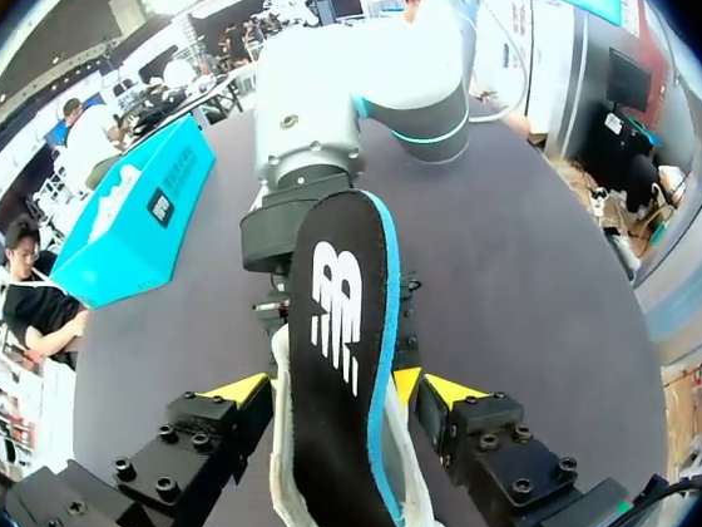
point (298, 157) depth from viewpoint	18.2 cm
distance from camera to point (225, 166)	51.0 cm
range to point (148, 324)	31.0 cm
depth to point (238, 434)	7.0 cm
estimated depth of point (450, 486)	15.1 cm
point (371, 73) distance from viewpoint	19.3 cm
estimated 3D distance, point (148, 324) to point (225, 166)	36.7 cm
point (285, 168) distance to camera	18.7 cm
